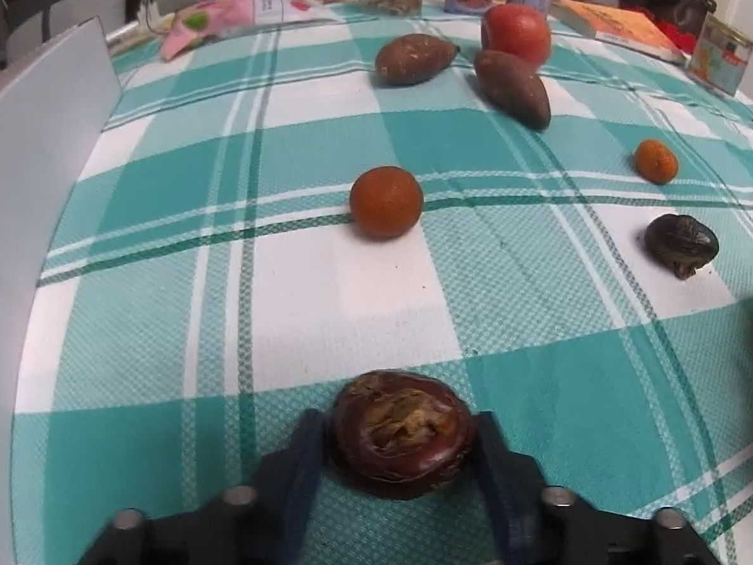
Could you figure out which of the book and the red apple is farther away?
Answer:
the book
Could you figure out which of the checked tablecloth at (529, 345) and the dark brown shrivelled fruit is farther away?
Answer:
the checked tablecloth
I'm about to grab the dark brown shrivelled fruit. How wide is it?
Answer:
0.041 m
what is distance between the checked tablecloth and the red apple at (516, 34)
Answer:
0.267 m
